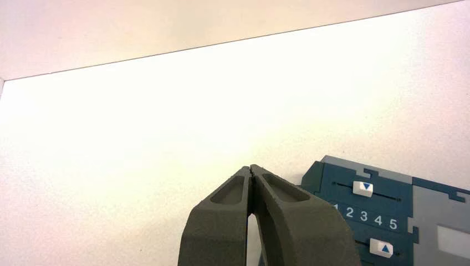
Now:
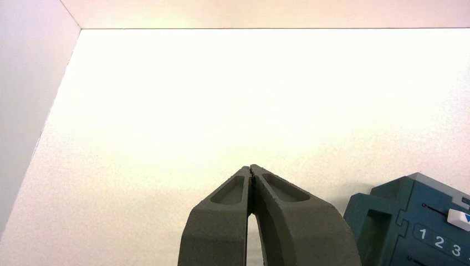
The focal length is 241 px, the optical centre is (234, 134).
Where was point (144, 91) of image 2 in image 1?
[80, 129]
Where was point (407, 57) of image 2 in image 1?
[318, 54]
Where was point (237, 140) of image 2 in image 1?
[176, 159]
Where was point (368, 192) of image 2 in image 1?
[300, 181]
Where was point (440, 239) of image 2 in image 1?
[350, 210]
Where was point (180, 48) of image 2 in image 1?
[112, 82]
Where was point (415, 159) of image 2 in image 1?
[338, 143]
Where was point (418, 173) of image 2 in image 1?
[326, 156]
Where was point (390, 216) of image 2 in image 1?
hidden
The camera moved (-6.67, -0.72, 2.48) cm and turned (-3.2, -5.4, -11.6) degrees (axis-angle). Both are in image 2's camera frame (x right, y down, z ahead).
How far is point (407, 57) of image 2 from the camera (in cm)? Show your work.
Match in image 1: (318, 54)
Lens distortion: small
With the camera's turn undone = (318, 54) rotated by (3.2, 5.4, 11.6) degrees = (363, 57)
Disparity in x = 363 - 407 = -44 px
Pixels from centre = 363 - 234 = 129 px
Depth = (focal length * move right - pixels from centre * move ahead) / disparity = (241 * (-6.67) - 129 * 2.48) / (-44) = (-1607.47 - 319.92) / (-44) = -1927.39 / (-44) = 43.8 cm
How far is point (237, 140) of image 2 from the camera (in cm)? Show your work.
Match in image 1: (176, 159)
Lens distortion: small
With the camera's turn undone = (176, 159) rotated by (3.2, 5.4, 11.6) degrees = (197, 136)
Disparity in x = 197 - 237 = -40 px
Pixels from centre = 197 - 234 = -37 px
Depth = (focal length * move right - pixels from centre * move ahead) / disparity = (241 * (-6.67) - (-37) * 2.48) / (-40) = (-1607.47 - (-91.76)) / (-40) = -1515.71 / (-40) = 37.9 cm
